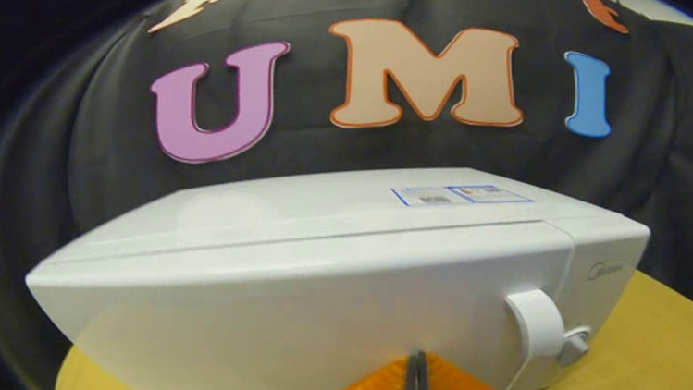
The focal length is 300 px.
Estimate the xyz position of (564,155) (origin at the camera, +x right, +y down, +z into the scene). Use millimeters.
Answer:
(435, -116, 486)

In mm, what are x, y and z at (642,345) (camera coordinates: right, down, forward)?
(361, 193, 177)

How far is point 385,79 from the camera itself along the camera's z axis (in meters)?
0.457

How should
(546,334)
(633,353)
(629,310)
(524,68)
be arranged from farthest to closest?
1. (524,68)
2. (629,310)
3. (633,353)
4. (546,334)

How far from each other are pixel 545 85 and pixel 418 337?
580 millimetres

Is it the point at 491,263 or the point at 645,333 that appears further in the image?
the point at 645,333

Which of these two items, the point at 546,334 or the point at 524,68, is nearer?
the point at 546,334

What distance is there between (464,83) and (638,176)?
51.7 centimetres

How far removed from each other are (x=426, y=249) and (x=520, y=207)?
0.297 ft

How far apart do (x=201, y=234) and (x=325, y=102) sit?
38.1 centimetres

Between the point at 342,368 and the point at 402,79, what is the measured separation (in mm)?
469

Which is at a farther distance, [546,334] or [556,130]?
[556,130]

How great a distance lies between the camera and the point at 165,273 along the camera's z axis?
0.105m

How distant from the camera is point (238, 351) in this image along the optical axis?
0.115 metres

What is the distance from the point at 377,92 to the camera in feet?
1.525

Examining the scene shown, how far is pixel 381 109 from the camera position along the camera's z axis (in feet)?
1.555

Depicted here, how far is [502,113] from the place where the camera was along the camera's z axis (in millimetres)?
470

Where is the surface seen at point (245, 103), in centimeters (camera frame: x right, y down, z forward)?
(-18.0, -18.6, 47.7)

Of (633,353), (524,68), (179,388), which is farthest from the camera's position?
(524,68)

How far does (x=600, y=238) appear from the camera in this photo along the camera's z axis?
107 mm

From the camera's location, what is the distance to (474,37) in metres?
0.428

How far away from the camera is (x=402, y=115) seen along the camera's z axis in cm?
47.8

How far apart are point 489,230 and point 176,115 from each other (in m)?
0.578
